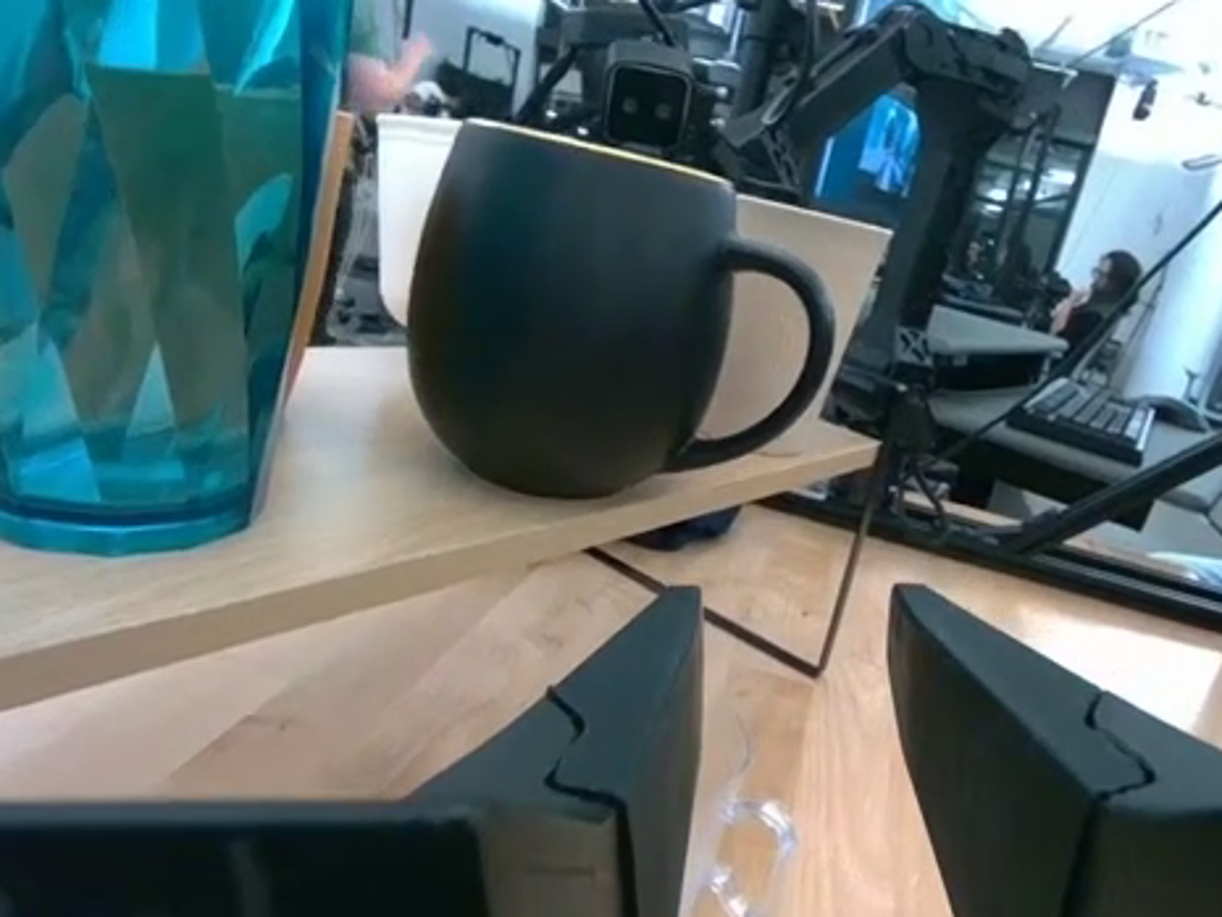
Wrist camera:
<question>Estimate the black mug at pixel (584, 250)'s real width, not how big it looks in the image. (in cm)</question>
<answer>13cm</answer>
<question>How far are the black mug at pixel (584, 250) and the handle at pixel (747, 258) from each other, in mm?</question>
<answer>52mm</answer>
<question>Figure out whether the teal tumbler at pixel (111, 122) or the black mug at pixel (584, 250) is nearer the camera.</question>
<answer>The teal tumbler</answer>
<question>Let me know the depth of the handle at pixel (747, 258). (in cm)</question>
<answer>26cm</answer>
